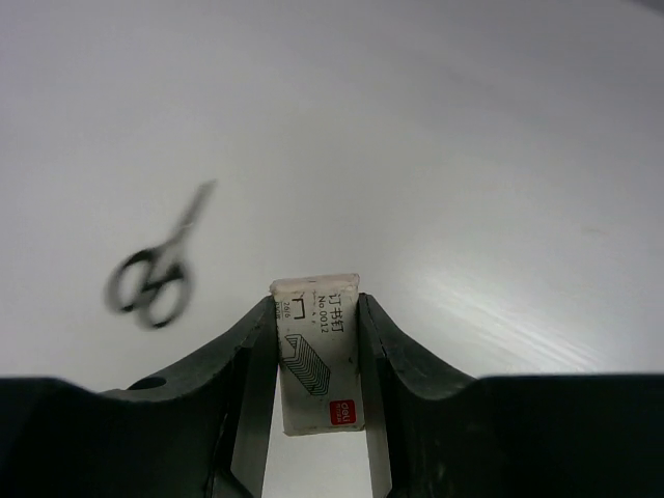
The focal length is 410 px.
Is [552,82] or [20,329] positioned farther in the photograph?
[552,82]

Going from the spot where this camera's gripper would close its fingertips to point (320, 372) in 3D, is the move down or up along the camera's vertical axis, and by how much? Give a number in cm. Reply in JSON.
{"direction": "down", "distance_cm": 2.1}

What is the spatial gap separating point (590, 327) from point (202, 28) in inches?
15.39

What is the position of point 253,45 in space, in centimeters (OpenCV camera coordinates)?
(-6.9, -17.7, 34.8)

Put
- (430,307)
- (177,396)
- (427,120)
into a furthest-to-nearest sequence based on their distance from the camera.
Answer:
(427,120) → (430,307) → (177,396)

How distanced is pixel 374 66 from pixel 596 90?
17.8cm

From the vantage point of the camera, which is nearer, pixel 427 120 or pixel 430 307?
pixel 430 307

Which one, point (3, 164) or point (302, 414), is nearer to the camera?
point (302, 414)

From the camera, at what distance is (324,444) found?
0.275 m

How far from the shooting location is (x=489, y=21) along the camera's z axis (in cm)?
34.3

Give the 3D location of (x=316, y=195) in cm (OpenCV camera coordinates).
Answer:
(-1.3, -4.3, 31.5)

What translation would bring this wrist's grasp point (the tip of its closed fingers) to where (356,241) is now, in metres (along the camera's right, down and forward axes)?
(0.022, -0.027, 0.156)

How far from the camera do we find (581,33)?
33.6 centimetres

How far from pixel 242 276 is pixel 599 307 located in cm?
25.6

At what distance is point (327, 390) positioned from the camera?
0.137 metres

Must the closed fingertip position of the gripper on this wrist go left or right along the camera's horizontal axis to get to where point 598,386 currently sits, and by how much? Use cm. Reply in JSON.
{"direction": "right", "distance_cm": 2.7}

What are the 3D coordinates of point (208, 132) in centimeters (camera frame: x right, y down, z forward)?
(-10.2, -9.7, 33.1)

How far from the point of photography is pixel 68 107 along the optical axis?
1.124ft

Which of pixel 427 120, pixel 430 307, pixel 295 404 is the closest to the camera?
pixel 295 404

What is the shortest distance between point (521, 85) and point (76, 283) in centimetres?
38.2

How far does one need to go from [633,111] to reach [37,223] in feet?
1.565

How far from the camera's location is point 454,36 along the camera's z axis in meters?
0.341

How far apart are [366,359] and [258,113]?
28.8cm

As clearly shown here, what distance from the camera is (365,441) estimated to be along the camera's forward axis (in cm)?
7.9

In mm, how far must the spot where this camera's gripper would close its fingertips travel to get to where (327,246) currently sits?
158

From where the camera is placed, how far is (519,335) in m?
0.285

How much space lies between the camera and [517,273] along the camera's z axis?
294mm
